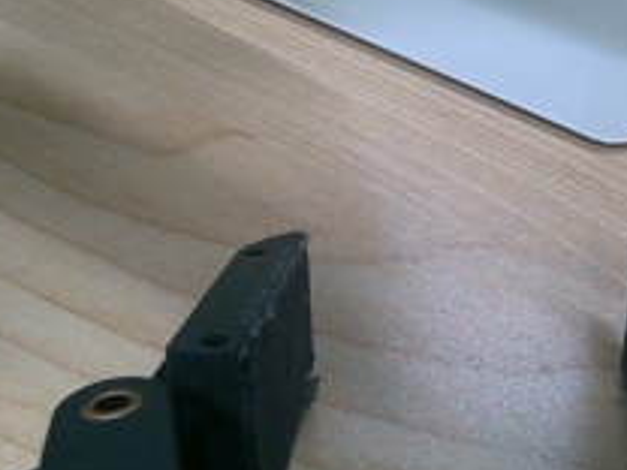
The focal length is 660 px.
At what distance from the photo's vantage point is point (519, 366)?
4.06 inches

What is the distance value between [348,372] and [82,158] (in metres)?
0.070

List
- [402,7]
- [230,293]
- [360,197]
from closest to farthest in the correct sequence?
[230,293] < [360,197] < [402,7]

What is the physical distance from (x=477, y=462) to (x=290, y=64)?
0.092m

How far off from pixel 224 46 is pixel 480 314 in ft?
0.274

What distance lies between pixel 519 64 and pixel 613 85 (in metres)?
0.020

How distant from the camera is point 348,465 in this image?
9.9cm

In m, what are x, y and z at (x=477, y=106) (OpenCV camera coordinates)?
(0.034, -0.026, 0.133)

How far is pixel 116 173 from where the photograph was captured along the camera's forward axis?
13.5 cm

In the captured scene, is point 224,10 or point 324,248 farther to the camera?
point 224,10

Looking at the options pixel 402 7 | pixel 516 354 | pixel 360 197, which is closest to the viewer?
pixel 516 354

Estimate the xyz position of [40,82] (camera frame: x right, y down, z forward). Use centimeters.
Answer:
(-5.7, -3.2, 15.1)

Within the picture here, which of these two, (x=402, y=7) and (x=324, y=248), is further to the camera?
(x=402, y=7)

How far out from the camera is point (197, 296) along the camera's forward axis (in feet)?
0.387

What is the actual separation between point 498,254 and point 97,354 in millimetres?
71

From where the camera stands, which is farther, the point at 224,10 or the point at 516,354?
the point at 224,10

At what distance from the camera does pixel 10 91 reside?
0.150 meters

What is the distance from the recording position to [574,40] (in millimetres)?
139

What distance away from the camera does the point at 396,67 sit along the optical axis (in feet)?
0.464

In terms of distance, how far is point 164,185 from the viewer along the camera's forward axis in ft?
0.433

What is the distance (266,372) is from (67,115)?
3.68 inches

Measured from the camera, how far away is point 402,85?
13.8cm

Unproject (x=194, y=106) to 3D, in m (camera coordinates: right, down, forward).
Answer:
(-0.024, -0.026, 0.142)
